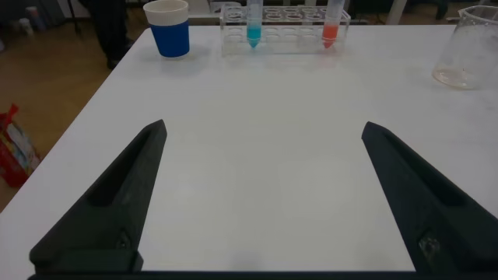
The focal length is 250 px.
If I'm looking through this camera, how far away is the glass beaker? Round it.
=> About 37 cm.
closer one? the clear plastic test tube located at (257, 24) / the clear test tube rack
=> The clear plastic test tube.
